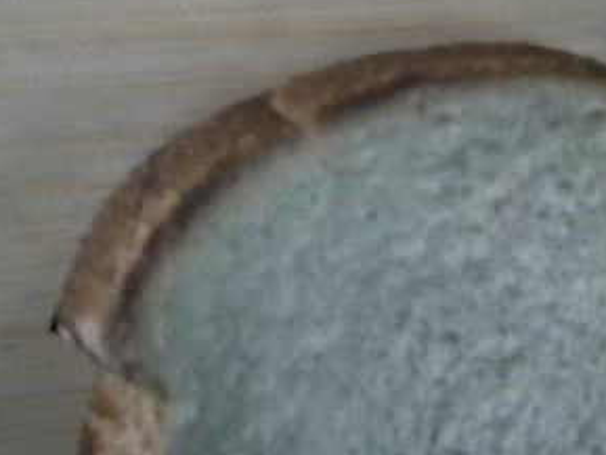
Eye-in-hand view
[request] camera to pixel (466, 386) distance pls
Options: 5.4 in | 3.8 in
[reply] 5.4 in
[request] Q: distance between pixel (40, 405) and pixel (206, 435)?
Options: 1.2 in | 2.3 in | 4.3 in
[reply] 1.2 in
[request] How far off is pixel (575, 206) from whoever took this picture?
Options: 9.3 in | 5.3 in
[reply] 5.3 in
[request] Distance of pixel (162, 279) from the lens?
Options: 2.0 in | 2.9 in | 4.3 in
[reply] 4.3 in
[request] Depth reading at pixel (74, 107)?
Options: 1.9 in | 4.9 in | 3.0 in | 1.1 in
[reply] 4.9 in
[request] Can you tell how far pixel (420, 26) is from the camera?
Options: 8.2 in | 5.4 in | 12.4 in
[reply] 5.4 in
